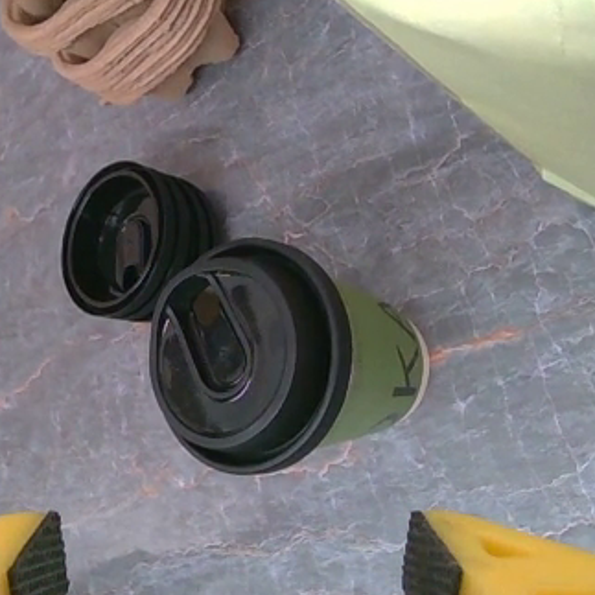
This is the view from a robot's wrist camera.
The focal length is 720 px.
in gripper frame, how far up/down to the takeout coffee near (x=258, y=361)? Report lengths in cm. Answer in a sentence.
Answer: For the arm to point straight at the takeout coffee near (x=258, y=361), its up/down shift in gripper coordinates is 6.8 centimeters down.
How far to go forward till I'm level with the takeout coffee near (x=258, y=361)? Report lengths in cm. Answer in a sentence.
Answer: The takeout coffee near (x=258, y=361) lies ahead of the gripper tips, along the gripper axis, by 14.8 centimeters.
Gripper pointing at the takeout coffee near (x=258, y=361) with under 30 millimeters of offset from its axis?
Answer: no
